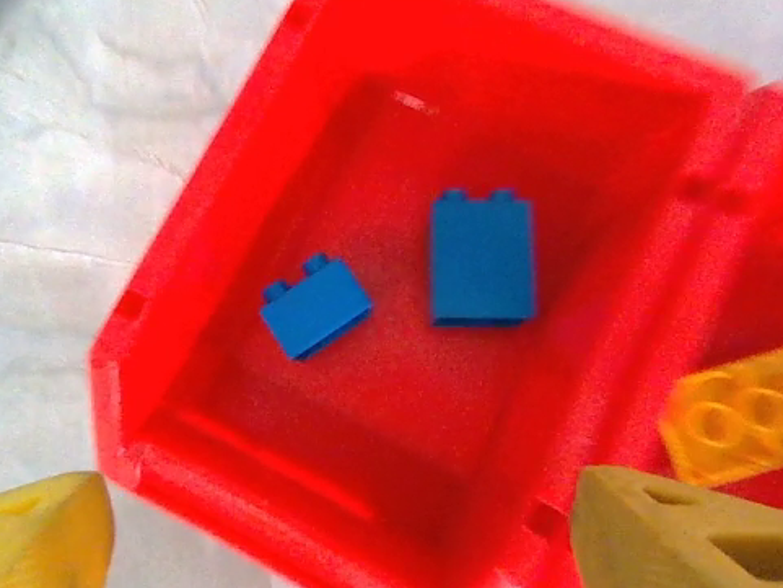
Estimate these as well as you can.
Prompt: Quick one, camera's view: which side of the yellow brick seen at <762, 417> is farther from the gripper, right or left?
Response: right

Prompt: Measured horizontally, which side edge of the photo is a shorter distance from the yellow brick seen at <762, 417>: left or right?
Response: right

